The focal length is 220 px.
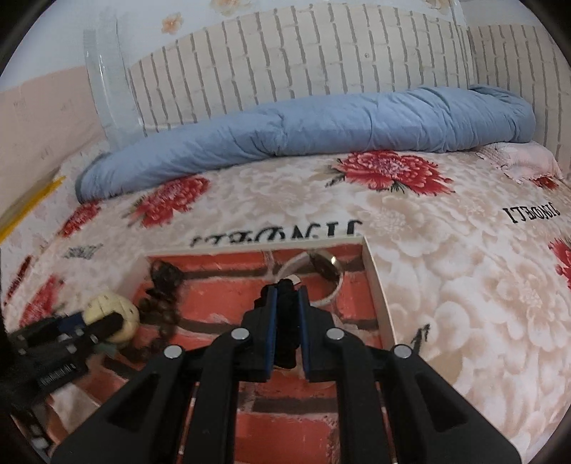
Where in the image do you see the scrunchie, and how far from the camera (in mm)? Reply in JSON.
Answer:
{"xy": [286, 321], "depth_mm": 102}

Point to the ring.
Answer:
(321, 271)

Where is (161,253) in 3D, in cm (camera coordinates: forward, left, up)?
(29.3, 18.8, -2.9)

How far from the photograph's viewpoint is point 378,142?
52.5 cm

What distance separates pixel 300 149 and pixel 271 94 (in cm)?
49.0

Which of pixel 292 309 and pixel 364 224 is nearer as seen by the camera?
pixel 292 309

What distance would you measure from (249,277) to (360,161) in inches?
16.05

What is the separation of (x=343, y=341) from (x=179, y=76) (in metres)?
1.19

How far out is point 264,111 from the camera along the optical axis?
2.020 feet

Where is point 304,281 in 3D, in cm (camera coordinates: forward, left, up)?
(24.8, -2.1, -5.4)

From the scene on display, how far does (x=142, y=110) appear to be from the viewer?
0.86 meters

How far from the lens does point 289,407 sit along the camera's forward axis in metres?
0.14

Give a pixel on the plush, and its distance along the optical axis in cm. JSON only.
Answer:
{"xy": [110, 311], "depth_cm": 13.9}

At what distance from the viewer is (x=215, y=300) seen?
242mm

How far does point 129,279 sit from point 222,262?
0.491 feet

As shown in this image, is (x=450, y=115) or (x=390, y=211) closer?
(x=390, y=211)

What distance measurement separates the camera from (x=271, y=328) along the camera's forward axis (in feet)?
0.27

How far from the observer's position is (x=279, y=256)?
0.895ft

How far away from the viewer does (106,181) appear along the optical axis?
2.133 ft
